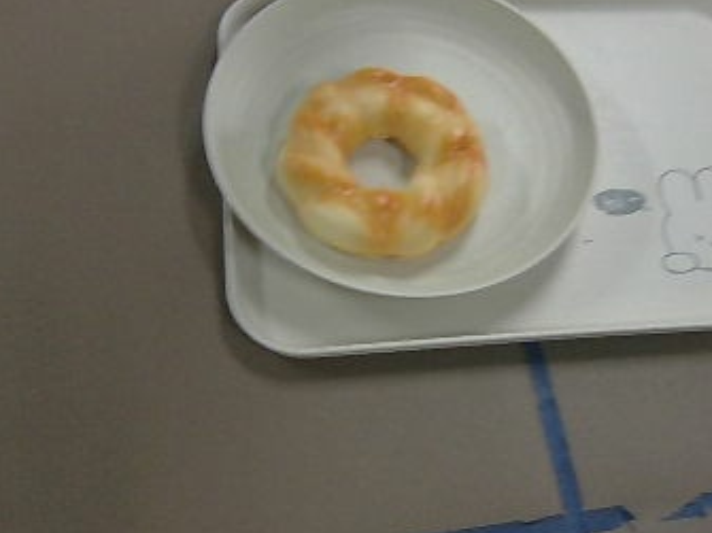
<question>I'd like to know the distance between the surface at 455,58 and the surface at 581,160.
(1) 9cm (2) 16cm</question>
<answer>1</answer>
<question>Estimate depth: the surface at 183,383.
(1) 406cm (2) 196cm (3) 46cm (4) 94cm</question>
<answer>3</answer>
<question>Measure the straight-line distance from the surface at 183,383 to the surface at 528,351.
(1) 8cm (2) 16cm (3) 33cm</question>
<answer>2</answer>
